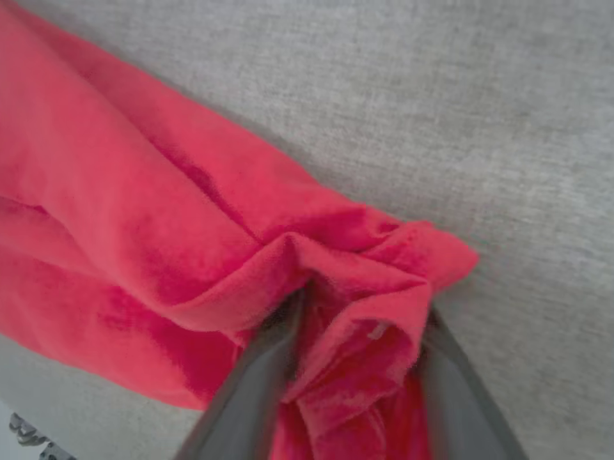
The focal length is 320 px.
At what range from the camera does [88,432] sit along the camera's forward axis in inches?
6.57

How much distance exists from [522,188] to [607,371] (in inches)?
2.11

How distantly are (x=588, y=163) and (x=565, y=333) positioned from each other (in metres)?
0.045

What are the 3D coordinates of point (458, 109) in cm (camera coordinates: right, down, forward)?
(4.1, -3.3, 8.1)

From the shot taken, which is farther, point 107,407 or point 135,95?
point 107,407

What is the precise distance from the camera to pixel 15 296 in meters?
0.160

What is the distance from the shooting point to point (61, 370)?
165 mm

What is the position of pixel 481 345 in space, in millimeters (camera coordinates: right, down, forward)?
(49, 33, 83)

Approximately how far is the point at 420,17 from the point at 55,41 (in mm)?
135

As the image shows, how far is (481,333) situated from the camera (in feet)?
0.272

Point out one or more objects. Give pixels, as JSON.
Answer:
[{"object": "garment", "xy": [96, 191]}]

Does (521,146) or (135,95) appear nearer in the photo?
(521,146)

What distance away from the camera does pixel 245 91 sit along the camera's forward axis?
4.05 inches

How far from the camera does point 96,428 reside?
163 mm

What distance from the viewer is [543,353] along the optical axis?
78 mm

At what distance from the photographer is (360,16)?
8.9 cm

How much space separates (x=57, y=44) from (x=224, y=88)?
0.076m
